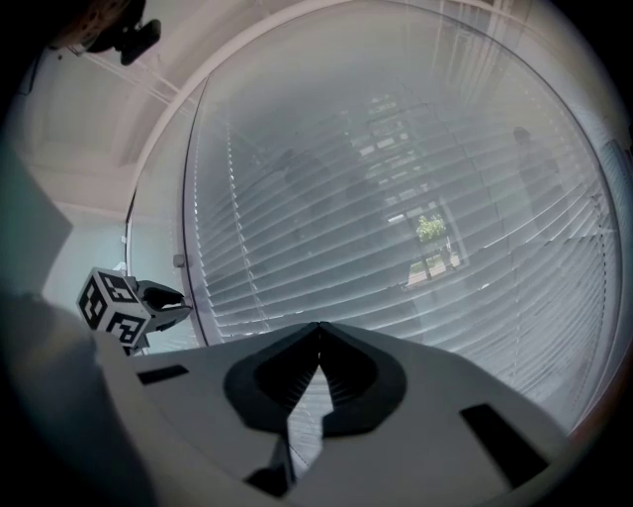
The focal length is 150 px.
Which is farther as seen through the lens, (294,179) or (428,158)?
(294,179)

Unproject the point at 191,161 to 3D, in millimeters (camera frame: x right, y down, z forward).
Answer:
(-379, -270, 331)

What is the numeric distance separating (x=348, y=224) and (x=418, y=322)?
15.1cm

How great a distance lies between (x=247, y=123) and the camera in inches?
10.25

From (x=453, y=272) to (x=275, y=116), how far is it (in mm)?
396

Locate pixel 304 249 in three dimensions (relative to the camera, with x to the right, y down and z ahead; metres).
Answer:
(-0.018, -0.003, 0.205)

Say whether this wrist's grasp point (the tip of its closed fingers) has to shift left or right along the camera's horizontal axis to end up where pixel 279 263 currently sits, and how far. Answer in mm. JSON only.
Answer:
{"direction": "left", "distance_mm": 49}

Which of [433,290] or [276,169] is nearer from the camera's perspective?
[433,290]

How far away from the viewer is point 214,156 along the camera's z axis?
0.965ft

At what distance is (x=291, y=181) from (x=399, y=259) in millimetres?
188

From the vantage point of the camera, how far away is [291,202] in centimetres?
21.5

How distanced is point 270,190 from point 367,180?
0.494 feet

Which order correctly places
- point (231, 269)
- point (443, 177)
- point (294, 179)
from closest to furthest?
point (443, 177) → point (294, 179) → point (231, 269)

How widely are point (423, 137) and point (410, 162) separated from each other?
0.168 ft

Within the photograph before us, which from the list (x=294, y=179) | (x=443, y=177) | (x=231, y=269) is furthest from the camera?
(x=231, y=269)

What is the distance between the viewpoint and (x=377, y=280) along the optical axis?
0.561 feet

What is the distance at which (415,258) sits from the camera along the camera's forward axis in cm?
15.6

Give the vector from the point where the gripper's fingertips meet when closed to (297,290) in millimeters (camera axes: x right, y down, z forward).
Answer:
(-21, 3, 100)

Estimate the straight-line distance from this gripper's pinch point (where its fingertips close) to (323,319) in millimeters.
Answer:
96

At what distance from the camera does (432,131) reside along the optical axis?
144mm

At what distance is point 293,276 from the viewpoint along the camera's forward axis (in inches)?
8.27

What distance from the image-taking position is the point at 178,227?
296mm

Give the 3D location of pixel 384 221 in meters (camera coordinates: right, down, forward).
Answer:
(0.081, -0.036, 0.170)

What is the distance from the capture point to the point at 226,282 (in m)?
0.258

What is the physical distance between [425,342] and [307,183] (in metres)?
0.267

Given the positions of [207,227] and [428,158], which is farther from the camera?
[207,227]

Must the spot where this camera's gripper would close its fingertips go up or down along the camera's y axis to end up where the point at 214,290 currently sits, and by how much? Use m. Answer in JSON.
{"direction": "down", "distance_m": 0.029}
